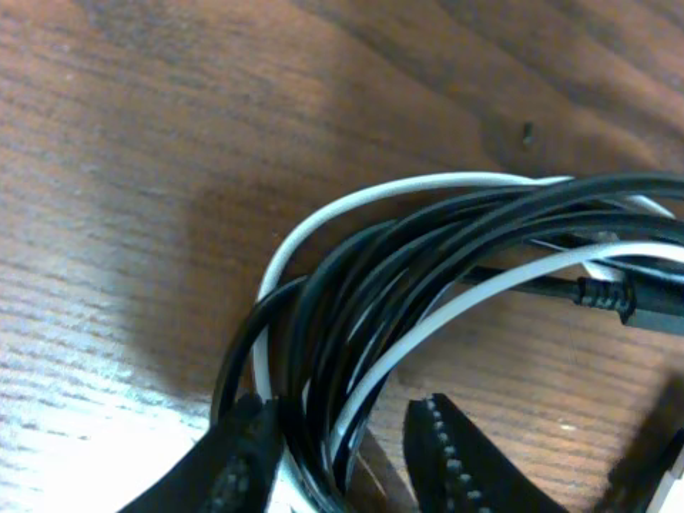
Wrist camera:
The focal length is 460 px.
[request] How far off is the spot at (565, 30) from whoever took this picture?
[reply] Estimated at 10 cm.
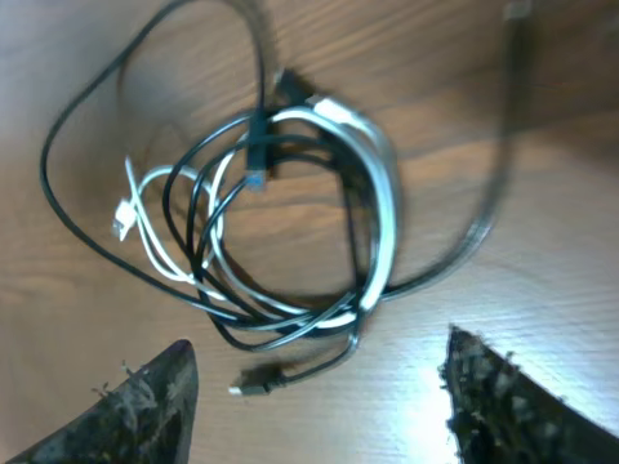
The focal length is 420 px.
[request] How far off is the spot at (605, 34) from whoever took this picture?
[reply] Estimated at 15 cm.
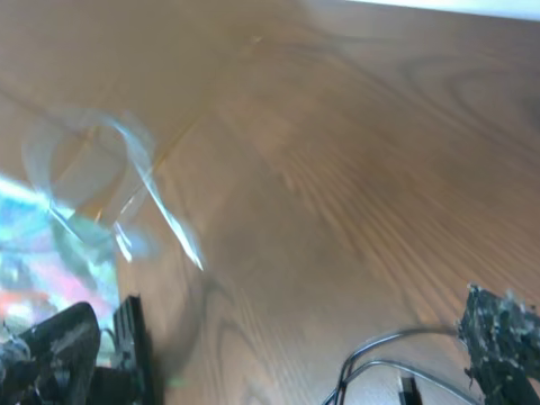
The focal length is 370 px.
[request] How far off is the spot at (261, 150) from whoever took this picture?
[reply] Estimated at 69 cm.
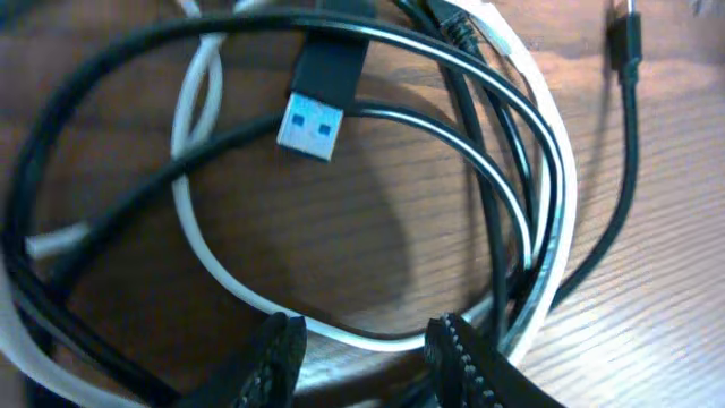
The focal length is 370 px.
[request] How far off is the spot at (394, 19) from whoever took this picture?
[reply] Estimated at 11 cm.
